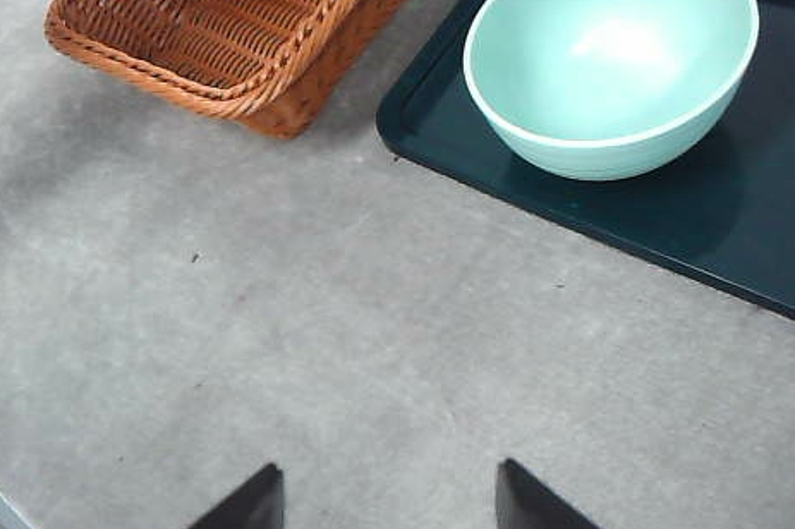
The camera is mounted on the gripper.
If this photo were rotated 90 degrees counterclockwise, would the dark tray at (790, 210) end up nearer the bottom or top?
top
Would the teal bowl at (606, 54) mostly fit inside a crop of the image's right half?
yes
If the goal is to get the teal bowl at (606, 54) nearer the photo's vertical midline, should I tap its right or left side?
right
